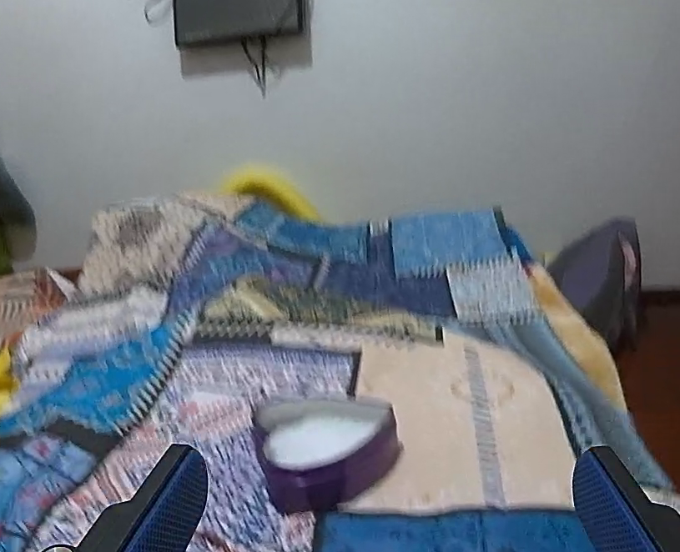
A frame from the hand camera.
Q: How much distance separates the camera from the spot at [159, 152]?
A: around 1.59 metres
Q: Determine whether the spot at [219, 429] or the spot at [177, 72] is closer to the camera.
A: the spot at [219, 429]
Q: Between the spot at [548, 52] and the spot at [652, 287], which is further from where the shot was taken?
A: the spot at [652, 287]
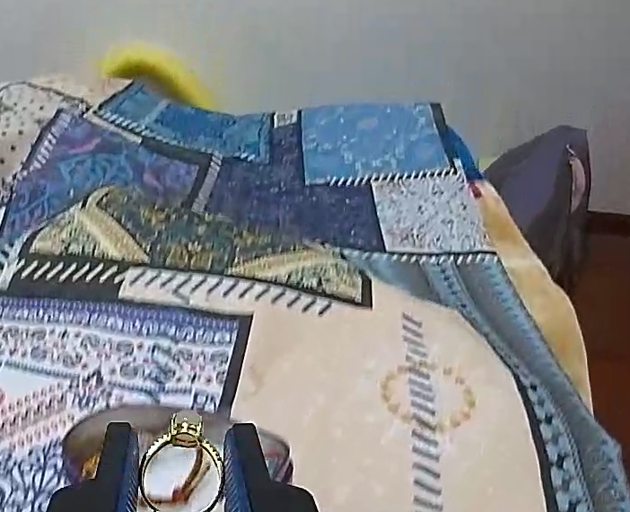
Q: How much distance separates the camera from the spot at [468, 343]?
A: around 0.34 metres
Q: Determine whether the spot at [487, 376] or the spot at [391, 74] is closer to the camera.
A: the spot at [487, 376]
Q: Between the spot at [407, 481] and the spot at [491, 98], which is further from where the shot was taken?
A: the spot at [491, 98]
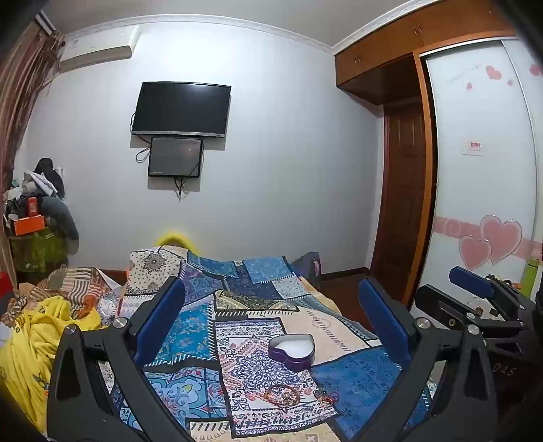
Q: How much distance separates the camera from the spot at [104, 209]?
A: around 1.22 metres
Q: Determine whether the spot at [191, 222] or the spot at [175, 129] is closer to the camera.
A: the spot at [175, 129]
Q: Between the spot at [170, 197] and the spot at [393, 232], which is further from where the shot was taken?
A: the spot at [393, 232]
